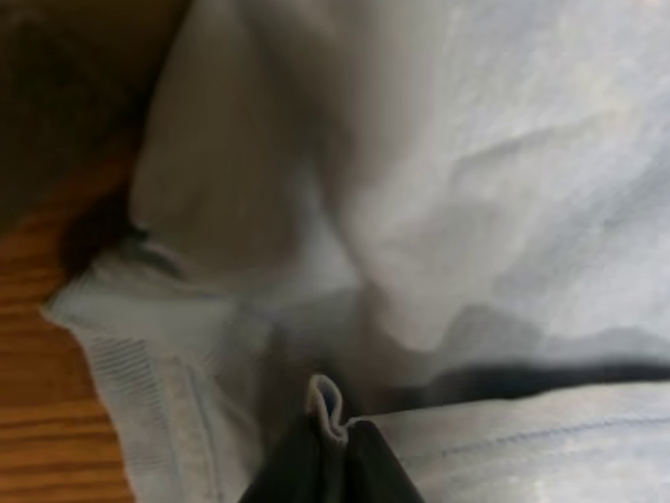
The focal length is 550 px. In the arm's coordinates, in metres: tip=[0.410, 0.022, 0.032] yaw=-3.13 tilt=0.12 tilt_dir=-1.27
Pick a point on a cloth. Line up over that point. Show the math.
Cloth: pixel (505, 172)
Going straight down, the gripper lands at: (339, 335)
Error right in the image: about 0.034 m
Error up in the image: about 0.040 m
Image right, in the arm's axes = (cos(yaw), sin(yaw)) = (cos(-3.13), sin(-3.13)) = (-1.000, -0.012)
Image up, in the arm's axes = (-sin(yaw), cos(yaw)) = (0.012, -1.000)
Move = error right * image right + error up * image up = 0.034 * (-1.000, -0.012) + 0.040 * (0.012, -1.000) = (-0.034, -0.040) m
New position = tip + move = (0.410, 0.022) + (-0.034, -0.040) = (0.376, -0.018) m
Length of the move = sqrt((-0.034)^2 + (-0.040)^2) = 0.052 m
Lined up already (within 0.02 m)? 0.052 >= 0.02, so no
